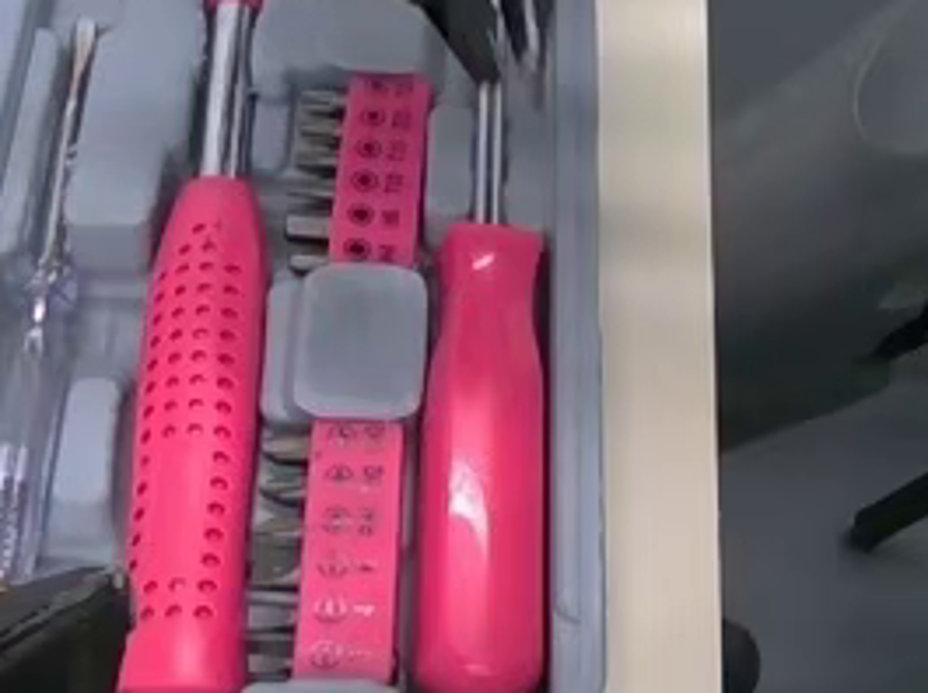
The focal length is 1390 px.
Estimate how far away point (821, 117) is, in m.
0.427
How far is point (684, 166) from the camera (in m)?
0.290
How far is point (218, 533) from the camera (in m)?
0.228
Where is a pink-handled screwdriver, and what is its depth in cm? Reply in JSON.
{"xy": [478, 614], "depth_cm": 22.5}
